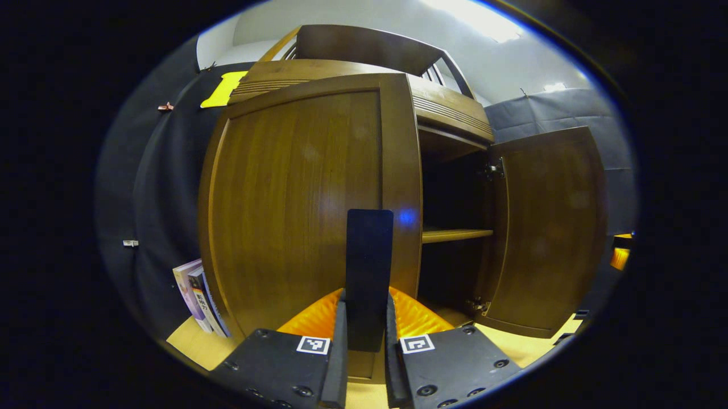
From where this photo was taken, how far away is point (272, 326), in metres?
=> 0.158 metres
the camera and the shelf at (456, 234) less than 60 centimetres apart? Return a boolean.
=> true
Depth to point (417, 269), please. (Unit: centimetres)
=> 13.8 centimetres
